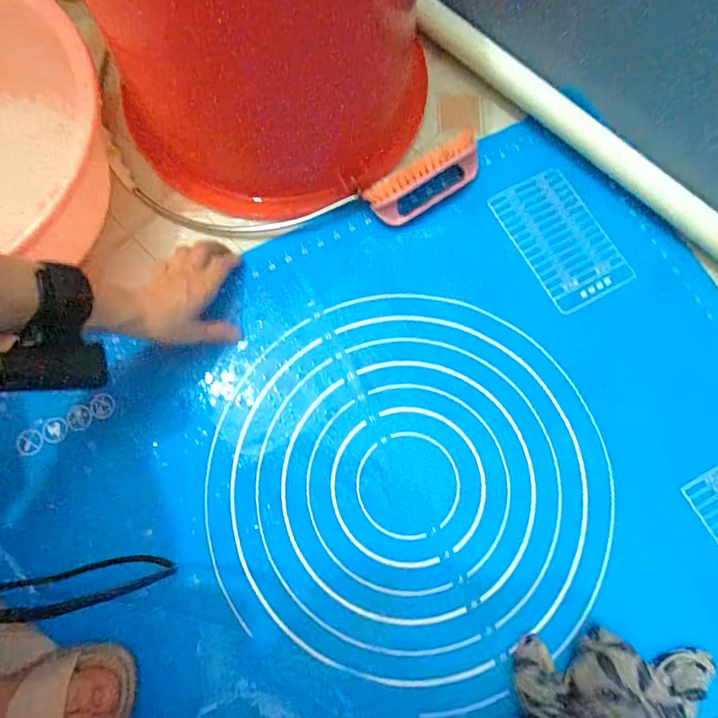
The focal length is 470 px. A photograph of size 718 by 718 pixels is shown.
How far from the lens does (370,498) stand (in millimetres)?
472

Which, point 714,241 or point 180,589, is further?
point 714,241

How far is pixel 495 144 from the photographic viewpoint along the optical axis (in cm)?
56.9

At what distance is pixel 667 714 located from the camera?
401 mm

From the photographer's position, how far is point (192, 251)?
1.589 ft

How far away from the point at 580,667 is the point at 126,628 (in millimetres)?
411

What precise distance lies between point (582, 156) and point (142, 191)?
1.729 ft

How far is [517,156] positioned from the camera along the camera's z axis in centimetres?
56.6

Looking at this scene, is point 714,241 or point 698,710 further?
point 714,241

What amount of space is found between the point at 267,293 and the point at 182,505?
0.779ft

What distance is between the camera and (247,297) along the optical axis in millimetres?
513

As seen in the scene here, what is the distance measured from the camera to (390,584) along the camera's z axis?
0.450 m

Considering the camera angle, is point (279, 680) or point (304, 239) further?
point (304, 239)

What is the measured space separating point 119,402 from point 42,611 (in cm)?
19.6

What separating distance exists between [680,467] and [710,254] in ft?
0.827

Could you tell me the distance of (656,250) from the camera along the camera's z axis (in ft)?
1.760

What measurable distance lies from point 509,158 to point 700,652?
542 millimetres

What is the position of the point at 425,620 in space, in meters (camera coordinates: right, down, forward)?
(0.063, 0.247, 0.440)

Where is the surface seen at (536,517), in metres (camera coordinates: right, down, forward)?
(0.178, 0.159, 0.467)

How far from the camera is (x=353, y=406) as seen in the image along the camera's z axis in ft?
1.599

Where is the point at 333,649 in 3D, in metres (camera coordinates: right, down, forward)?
(-0.024, 0.271, 0.435)
